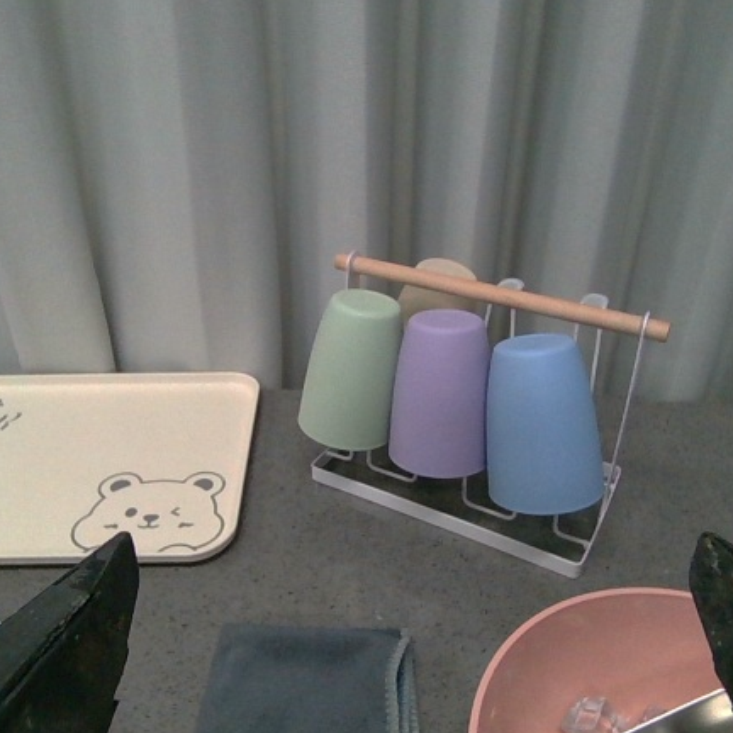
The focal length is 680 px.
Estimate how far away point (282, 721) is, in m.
0.370
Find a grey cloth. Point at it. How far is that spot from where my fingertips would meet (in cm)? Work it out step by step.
Where the fingertips would meet: at (398, 550), depth ≈ 10.0 cm
Grey cloth: at (302, 715), depth ≈ 37.2 cm
Ahead = object depth - fingertip depth = 37.2 - 10.0 = 27.2 cm
Right of the fingertips ≈ -3.1 cm
Down from the fingertips ≈ 15.3 cm
Distance = sqrt(ahead^2 + right^2 + down^2) = sqrt(27.2^2 + (-3.1)^2 + 15.3^2) = 31.4 cm
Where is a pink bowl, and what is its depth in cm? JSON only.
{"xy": [616, 698], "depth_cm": 34.9}
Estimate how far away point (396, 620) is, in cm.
44.4
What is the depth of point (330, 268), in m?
0.664
